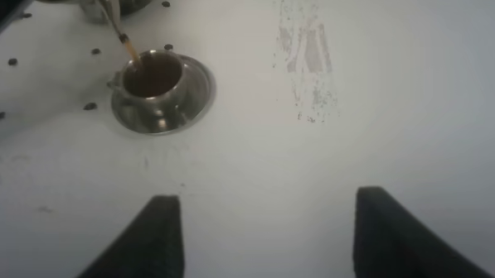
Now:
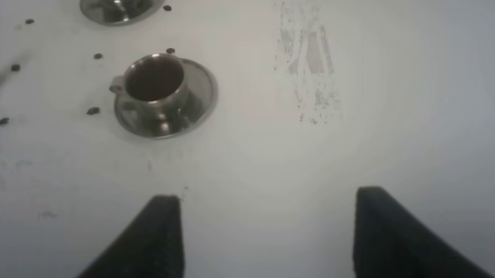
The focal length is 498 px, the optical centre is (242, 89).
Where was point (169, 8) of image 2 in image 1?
[168, 4]
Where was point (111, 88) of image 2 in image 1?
[108, 84]
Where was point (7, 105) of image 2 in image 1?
[2, 99]
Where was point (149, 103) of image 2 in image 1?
[147, 99]
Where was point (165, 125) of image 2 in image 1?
[162, 121]
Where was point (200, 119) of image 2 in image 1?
[197, 116]
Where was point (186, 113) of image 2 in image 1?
[184, 110]
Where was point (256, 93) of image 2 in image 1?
[254, 90]
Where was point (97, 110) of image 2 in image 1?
[94, 105]
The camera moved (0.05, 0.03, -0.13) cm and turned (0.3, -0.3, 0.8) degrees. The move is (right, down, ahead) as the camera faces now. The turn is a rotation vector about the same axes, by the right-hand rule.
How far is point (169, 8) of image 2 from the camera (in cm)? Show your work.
Same point in image 1: (168, 4)
Lens distortion: small
Without the rotation = (168, 4) rotated by (-0.3, 0.3, -0.8) degrees = (170, 8)
Parallax in x = 170 - 169 = 1 px, too small to triangulate
Depth ≈ 56.0 cm
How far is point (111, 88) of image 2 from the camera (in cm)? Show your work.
Same point in image 1: (108, 84)
Lens distortion: small
Without the rotation = (108, 84) rotated by (-0.3, 0.3, -0.8) degrees = (111, 88)
Parallax in x = 111 - 111 = 0 px, too small to triangulate
Depth ≈ 45.4 cm
